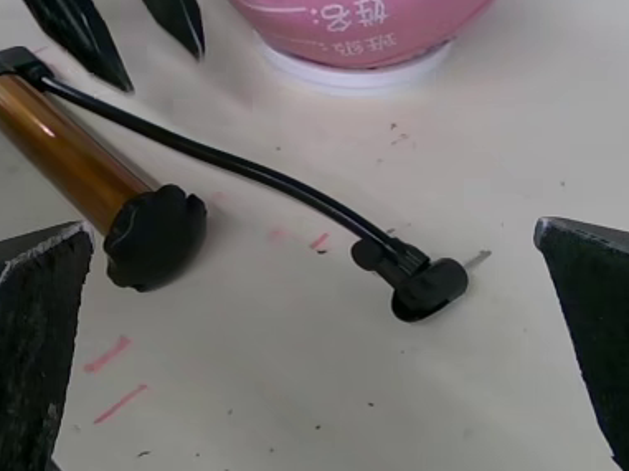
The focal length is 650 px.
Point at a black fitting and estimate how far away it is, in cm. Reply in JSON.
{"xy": [426, 286], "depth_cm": 24.4}
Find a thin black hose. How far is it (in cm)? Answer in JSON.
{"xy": [258, 172], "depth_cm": 30.7}
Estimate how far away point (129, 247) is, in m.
0.24
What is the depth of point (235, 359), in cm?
24.4
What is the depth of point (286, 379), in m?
0.24
